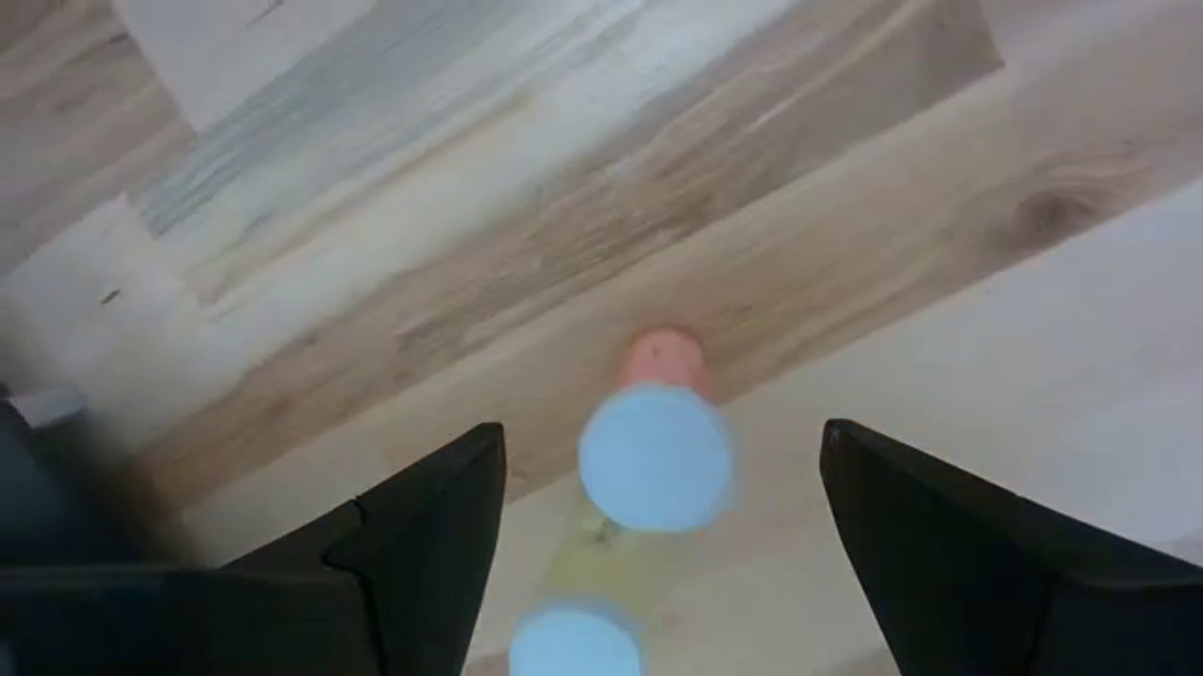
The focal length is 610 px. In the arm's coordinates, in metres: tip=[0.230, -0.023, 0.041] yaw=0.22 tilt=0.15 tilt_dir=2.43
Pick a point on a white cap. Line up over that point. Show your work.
White cap: at (658, 459)
Spot straight below the gripper: (663, 450)
Offset right in the picture ≈ -0.001 m
Offset up in the picture ≈ 0.001 m
Picture right, in the arm's axes = (cos(yaw), sin(yaw)) = (cos(0.22), sin(0.22)) = (0.976, 0.218)
Picture up, in the arm's axes = (-sin(yaw), cos(yaw)) = (-0.218, 0.976)
Move = offset right × picture right + offset up × picture up = -0.001 × (0.976, 0.218) + 0.001 × (-0.218, 0.976) = (-0.001, 0.001) m
New position = tip + move = (0.230, -0.023) + (-0.001, 0.001) = (0.229, -0.022) m
Length of the move = √((-0.001)² + 0.001²) = 0.001 m
Lined up already (within 0.02 m)? 0.001 < 0.02, so yes
